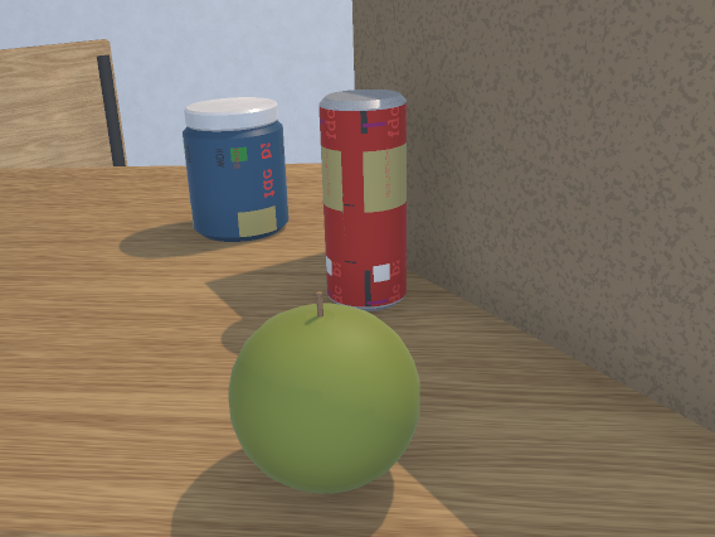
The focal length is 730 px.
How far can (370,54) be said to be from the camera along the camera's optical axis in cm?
51.3

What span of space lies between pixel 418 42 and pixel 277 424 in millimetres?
287

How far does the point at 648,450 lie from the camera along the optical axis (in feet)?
1.087

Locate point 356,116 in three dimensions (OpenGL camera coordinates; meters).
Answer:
(0.000, 0.087, -0.419)

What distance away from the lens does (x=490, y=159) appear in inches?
16.96

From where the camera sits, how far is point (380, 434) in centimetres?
27.6

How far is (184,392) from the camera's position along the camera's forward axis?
38.2 cm

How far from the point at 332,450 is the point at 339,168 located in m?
0.207

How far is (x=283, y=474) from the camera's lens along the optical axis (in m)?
0.281

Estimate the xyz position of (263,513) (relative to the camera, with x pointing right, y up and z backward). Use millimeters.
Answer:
(-38, -100, -295)

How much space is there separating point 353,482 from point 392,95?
0.789ft

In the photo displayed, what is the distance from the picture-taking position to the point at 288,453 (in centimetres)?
27.3

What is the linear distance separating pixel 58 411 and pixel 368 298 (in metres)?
0.194

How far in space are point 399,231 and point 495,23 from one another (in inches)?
5.22

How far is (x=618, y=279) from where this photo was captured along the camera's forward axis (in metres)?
0.370

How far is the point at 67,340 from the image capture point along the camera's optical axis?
0.440 m

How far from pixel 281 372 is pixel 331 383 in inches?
0.78

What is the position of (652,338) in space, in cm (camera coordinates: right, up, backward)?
(14.2, -3.4, -36.1)
